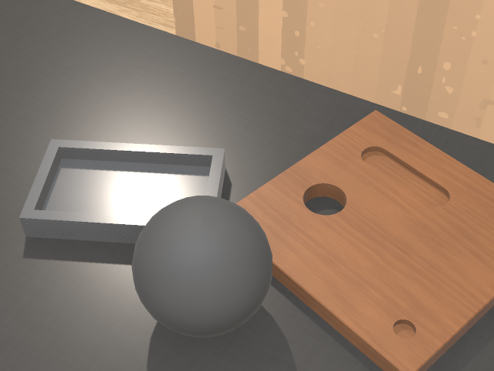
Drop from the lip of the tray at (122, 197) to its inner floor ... 0.3 in
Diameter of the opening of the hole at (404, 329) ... 0.4 in
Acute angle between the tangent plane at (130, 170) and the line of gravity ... 90°
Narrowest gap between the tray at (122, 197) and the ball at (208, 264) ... 0.3 in
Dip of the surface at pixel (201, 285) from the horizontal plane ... 50°
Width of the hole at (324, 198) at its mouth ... 0.8 in
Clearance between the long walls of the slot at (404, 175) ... 0.6 in
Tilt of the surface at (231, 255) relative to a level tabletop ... 36°
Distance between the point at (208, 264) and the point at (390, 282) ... 3.5 in
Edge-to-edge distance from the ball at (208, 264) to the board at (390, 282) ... 0.4 in
